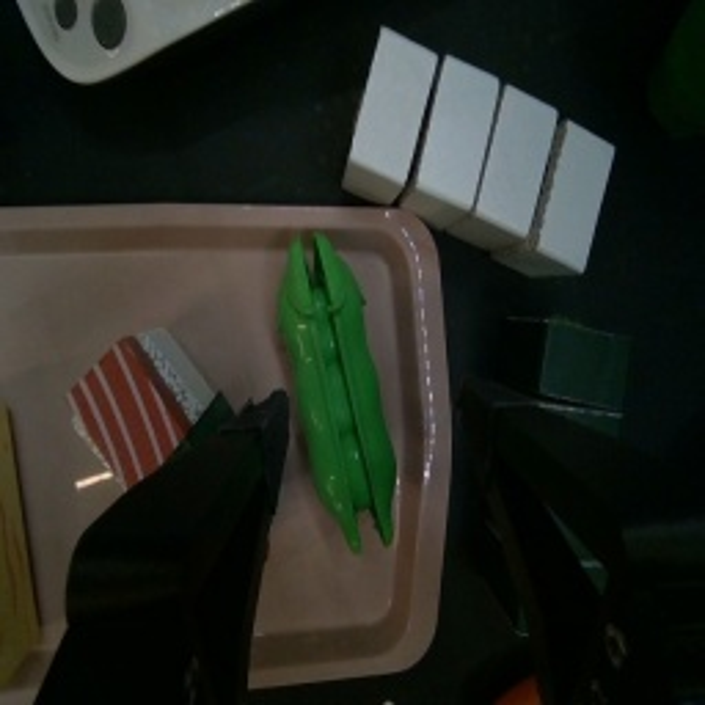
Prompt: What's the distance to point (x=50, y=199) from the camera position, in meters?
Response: 0.173

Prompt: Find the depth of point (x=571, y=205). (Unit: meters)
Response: 0.156

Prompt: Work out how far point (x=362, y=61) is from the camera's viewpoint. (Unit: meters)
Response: 0.184

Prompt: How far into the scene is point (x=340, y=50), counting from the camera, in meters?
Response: 0.183

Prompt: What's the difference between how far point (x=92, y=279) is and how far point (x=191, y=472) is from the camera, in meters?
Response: 0.081

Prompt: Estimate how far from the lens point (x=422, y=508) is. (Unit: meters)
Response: 0.186

